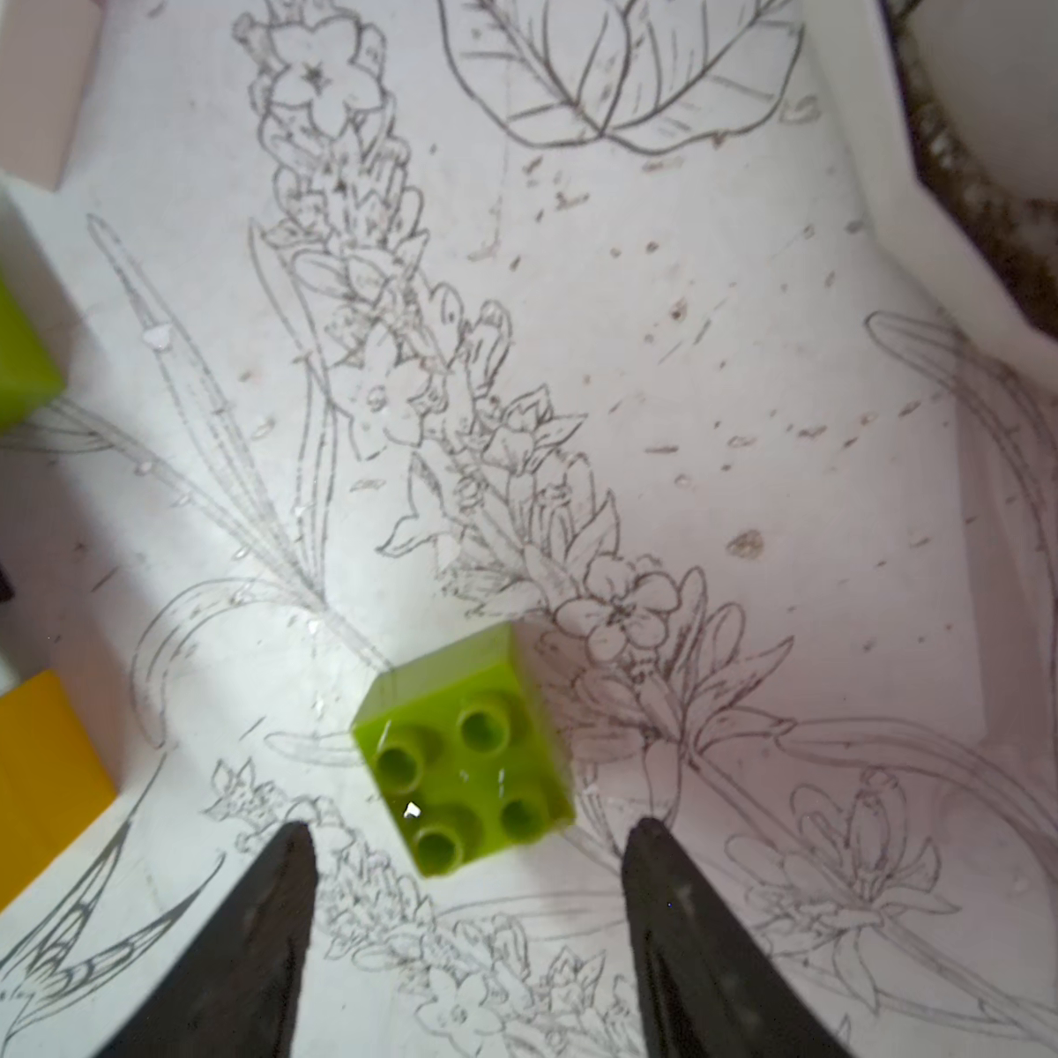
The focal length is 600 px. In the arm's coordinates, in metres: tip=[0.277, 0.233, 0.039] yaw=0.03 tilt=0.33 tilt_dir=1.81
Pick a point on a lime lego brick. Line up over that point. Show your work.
Lime lego brick: at (457, 736)
Spot straight below the gripper: (475, 818)
Error right in the image ~ -0.003 m
Error up in the image ~ 0.015 m
Image right, in the arm's axes = (cos(yaw), sin(yaw)) = (cos(0.03), sin(0.03)) = (1.000, 0.030)
Image up, in the arm's axes = (-sin(yaw), cos(yaw)) = (-0.030, 1.000)
Move = error right * image right + error up * image up = -0.003 * (1.000, 0.030) + 0.015 * (-0.030, 1.000) = (-0.003, 0.015) m
New position = tip + move = (0.277, 0.233) + (-0.003, 0.015) = (0.274, 0.248) m
Length of the move = sqrt((-0.003)**2 + 0.015**2) = 0.015 m
Lined up to begin with (within 0.02 m)? 0.015 < 0.02, so yes
